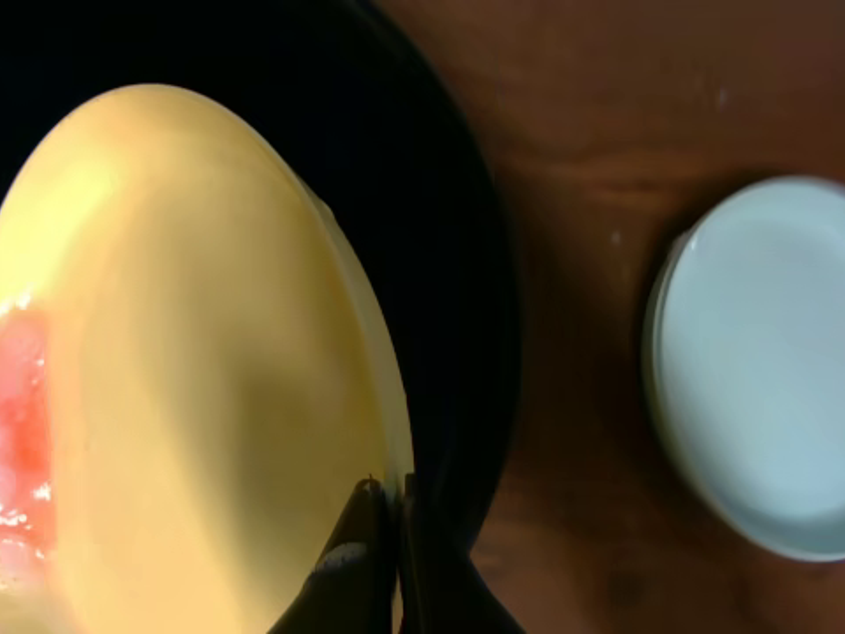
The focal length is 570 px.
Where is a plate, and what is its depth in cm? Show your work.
Pixel: (794, 342)
Edges: (794, 178), (794, 557)
Apparent span = 557 - 178 = 379 px
Actual span ≈ 19.9 cm
Distance from the camera = focal length * actual span / apparent span = 570 * 19.9 / 379 = 29.9 cm
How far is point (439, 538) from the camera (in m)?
0.071
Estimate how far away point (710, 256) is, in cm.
30.0
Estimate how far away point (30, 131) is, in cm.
22.6
